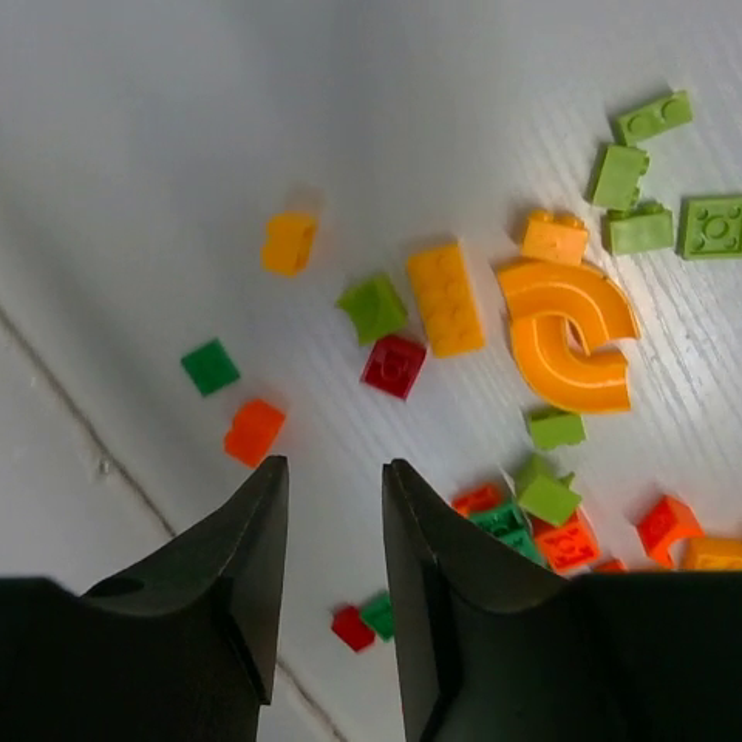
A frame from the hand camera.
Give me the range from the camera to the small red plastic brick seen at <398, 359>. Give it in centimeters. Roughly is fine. 19 centimeters
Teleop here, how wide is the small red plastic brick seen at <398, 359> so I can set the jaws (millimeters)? 15 millimeters
